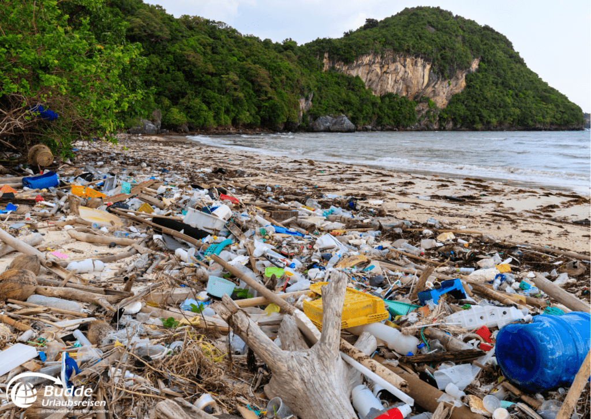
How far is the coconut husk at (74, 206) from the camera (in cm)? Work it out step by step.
Edge pixels: (72, 194), (77, 215)
Actual size ~ 34.2 cm
Size in pixels = sqrt((77 - 72)**2 + (215 - 194)**2) = 22 px
Focal length ~ 340 px
Depth = focal length * actual size / size in pixels = 340 * 34.2 / 22 = 528.5 cm
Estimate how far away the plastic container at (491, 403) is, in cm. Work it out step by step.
Edge pixels: (485, 395), (497, 408)
Actual size ~ 9.7 cm
Size in pixels = sqrt((497 - 485)**2 + (408 - 395)**2) = 18 px
Depth = focal length * actual size / size in pixels = 340 * 9.7 / 18 = 183.2 cm
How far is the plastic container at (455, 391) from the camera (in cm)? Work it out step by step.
Edge pixels: (449, 383), (464, 395)
Actual size ~ 11.9 cm
Size in pixels = sqrt((464 - 449)**2 + (395 - 383)**2) = 19 px
Depth = focal length * actual size / size in pixels = 340 * 11.9 / 19 = 212.9 cm
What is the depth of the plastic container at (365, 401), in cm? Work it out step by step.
Edge pixels: (360, 384), (379, 409)
Actual size ~ 18.4 cm
Size in pixels = sqrt((379 - 360)**2 + (409 - 384)**2) = 31 px
Depth = focal length * actual size / size in pixels = 340 * 18.4 / 31 = 201.8 cm
